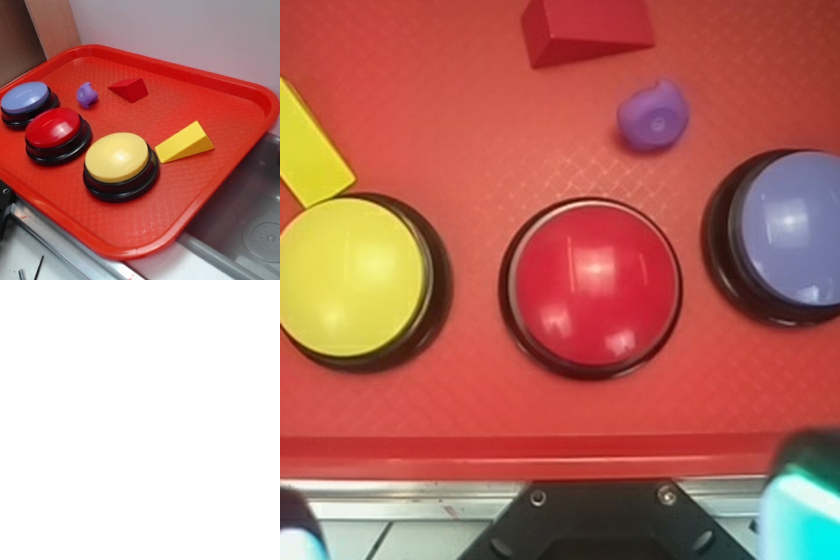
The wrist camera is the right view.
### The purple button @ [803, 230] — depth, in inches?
Roughly 10.7 inches.

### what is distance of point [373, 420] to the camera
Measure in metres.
Roughly 0.286 metres.

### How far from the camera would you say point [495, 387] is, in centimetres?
Roughly 28.9 centimetres.

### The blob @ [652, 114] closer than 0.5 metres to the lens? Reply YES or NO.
YES.

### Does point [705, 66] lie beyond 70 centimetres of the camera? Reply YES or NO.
NO.

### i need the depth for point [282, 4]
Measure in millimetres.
Roughly 314 millimetres.

